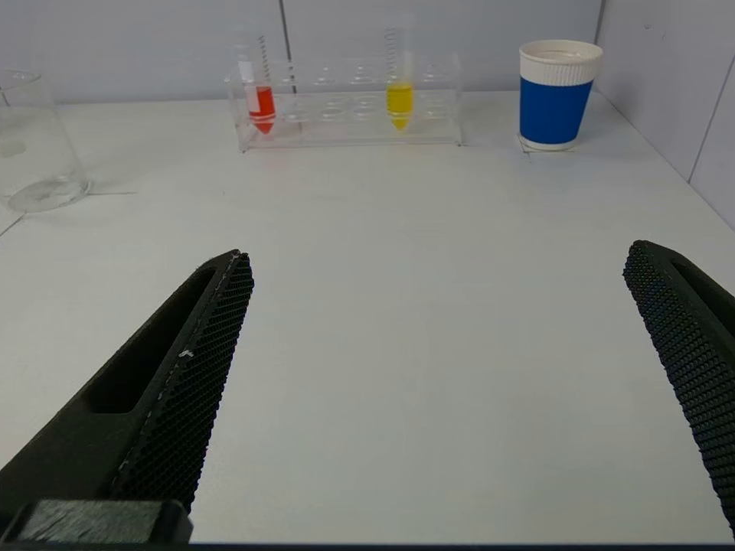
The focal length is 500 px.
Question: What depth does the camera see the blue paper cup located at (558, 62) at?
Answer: 44.3 cm

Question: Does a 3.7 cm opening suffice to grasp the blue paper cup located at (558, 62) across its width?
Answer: no

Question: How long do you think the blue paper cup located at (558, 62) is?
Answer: 10.8 cm

